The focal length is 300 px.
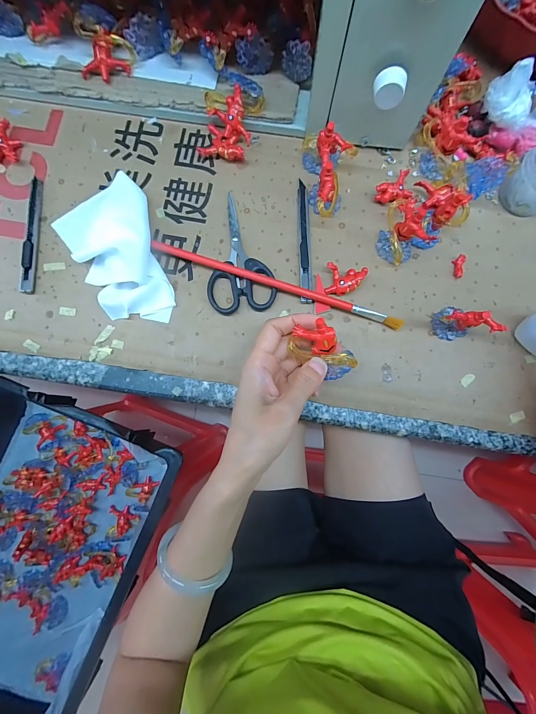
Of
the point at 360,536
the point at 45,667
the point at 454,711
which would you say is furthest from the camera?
the point at 45,667

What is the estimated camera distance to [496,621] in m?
0.634

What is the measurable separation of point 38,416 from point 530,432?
668mm

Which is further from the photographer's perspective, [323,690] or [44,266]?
[44,266]

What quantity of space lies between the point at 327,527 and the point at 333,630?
12.4cm

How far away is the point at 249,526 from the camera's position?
0.429 metres

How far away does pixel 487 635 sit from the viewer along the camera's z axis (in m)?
0.634

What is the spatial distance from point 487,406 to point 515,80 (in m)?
0.308

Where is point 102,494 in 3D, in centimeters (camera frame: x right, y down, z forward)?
(-27.8, 23.1, 50.0)

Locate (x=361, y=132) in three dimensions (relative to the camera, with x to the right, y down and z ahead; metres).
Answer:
(0.096, -0.231, 0.307)

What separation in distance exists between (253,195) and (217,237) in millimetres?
61

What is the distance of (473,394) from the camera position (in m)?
0.282

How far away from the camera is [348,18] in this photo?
0.726 feet

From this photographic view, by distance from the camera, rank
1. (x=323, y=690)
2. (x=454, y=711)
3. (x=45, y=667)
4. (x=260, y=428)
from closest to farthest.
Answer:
(x=260, y=428), (x=323, y=690), (x=454, y=711), (x=45, y=667)

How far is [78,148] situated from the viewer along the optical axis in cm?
32.2

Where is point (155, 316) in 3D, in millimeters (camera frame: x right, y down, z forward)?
(-110, -39, 290)

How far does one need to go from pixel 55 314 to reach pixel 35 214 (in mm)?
109

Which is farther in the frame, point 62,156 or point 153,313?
point 62,156

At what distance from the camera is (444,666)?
298 millimetres

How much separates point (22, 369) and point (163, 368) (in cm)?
14.0

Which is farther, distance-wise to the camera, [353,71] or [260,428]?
[353,71]

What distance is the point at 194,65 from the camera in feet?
1.038

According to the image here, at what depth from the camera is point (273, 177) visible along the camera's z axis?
0.318 meters
